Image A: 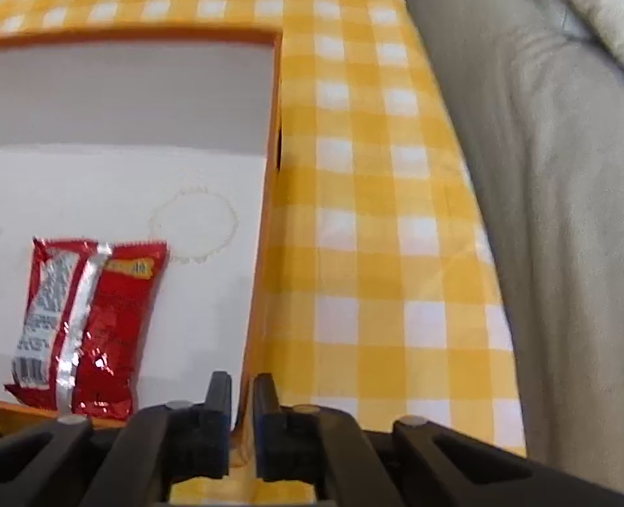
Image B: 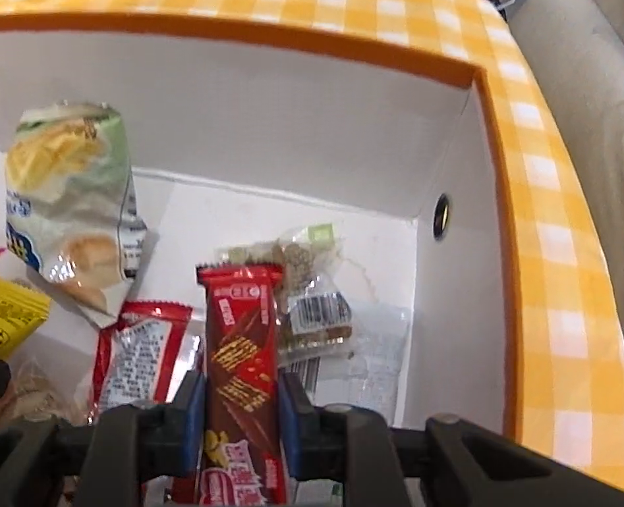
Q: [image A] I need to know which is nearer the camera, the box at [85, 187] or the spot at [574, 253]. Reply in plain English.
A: I'd say the box at [85, 187].
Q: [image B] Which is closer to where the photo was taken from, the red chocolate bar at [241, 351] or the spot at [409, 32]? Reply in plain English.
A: The red chocolate bar at [241, 351].
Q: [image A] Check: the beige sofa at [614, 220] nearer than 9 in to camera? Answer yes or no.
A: No
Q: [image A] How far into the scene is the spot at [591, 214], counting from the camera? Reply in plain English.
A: Estimated at 16 in.
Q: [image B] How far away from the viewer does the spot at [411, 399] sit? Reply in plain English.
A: 9 in or so.
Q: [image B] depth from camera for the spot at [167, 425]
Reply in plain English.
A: I'd estimate 4 in.
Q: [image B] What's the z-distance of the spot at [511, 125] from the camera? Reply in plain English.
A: Close to 14 in.
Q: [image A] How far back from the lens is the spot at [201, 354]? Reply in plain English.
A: Estimated at 11 in.
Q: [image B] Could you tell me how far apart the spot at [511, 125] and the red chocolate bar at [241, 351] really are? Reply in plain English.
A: It comes to 12 in.
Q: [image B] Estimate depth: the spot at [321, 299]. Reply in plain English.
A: About 8 in from the camera.
